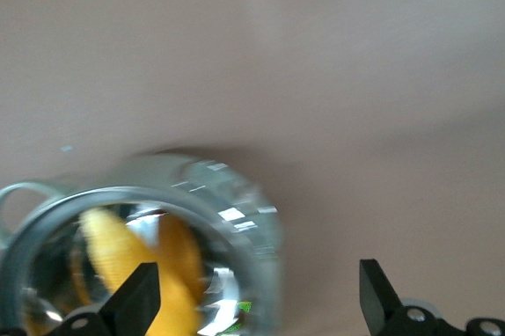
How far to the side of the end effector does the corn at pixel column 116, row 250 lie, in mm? left by 128 millimeters
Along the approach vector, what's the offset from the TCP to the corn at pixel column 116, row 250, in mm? 116 millimeters
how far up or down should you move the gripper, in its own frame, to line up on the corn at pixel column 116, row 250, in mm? down by 45 millimeters
